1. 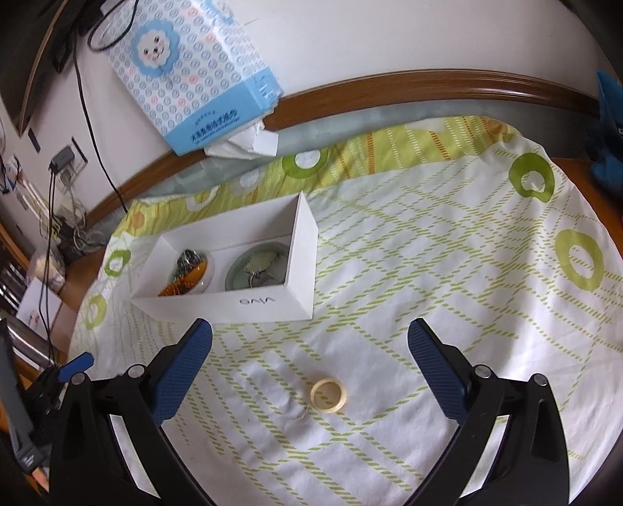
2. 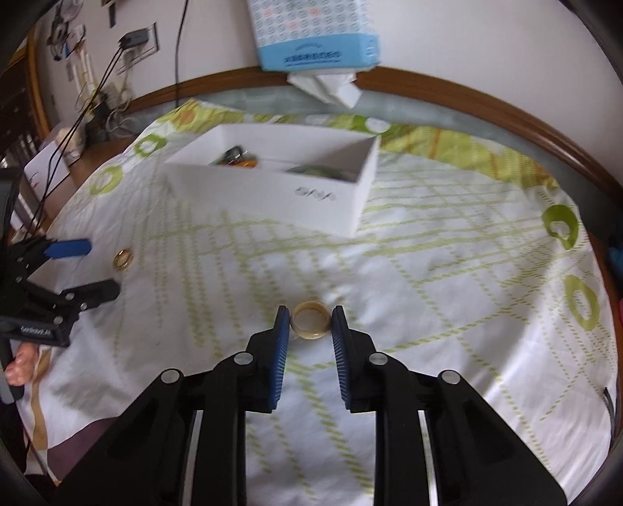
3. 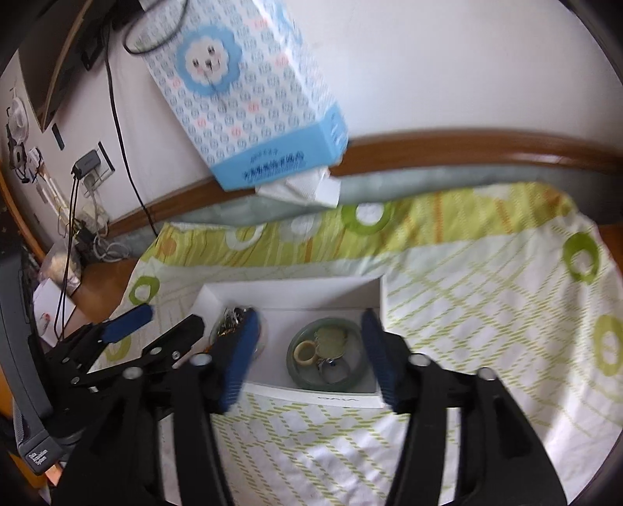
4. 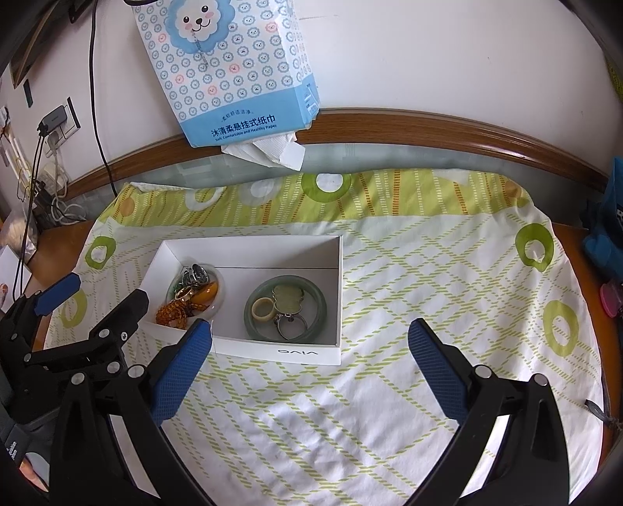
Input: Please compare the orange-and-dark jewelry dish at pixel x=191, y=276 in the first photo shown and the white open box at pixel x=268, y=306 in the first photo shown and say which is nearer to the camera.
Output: The white open box.
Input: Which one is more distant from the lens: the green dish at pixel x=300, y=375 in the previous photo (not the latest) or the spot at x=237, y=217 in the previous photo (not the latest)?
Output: The spot at x=237, y=217 in the previous photo (not the latest).
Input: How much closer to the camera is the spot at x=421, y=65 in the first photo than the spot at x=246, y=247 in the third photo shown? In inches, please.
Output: 5.3 inches.
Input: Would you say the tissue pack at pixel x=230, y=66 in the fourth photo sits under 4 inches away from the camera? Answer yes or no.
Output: No.
